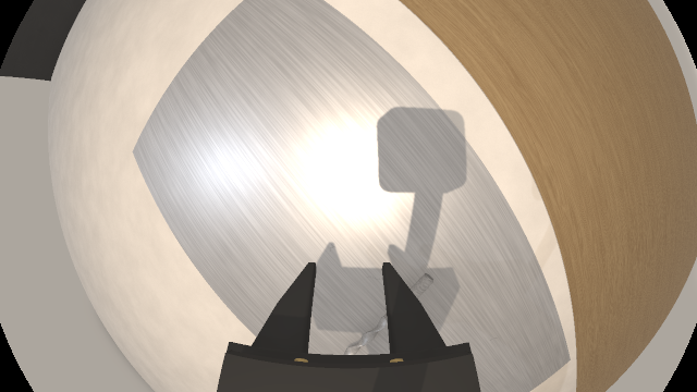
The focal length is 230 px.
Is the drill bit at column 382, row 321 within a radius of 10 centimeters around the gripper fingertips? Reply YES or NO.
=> YES
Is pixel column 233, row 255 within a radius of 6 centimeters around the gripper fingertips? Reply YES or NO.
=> NO
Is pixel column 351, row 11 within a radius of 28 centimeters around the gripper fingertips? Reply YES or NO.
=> YES
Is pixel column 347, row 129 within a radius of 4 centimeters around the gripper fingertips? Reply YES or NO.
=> NO
